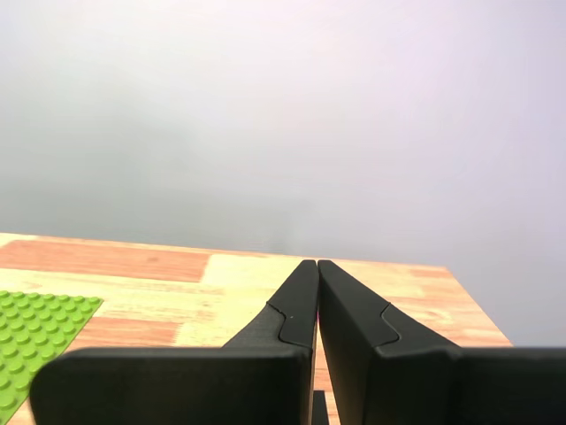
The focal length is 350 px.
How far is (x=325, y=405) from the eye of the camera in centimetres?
29.1

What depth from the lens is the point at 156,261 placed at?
0.480 meters

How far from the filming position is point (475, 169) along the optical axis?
0.997 meters

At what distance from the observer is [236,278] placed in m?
0.460

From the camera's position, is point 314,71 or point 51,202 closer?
point 314,71

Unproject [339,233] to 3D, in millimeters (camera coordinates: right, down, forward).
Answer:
(154, 64, 1073)

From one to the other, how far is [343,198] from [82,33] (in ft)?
2.680

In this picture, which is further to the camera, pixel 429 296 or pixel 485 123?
pixel 485 123

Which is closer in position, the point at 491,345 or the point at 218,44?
the point at 491,345

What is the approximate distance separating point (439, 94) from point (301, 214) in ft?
1.651

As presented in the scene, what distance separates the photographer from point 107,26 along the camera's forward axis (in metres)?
0.875

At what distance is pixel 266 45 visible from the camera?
0.892 metres

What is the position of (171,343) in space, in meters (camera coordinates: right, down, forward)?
(-0.115, 0.128, 0.341)

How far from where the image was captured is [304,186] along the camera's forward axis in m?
1.022

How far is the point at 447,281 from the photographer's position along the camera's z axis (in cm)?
50.3

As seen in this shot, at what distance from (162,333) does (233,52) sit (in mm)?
764

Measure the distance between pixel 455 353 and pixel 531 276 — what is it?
1.333m
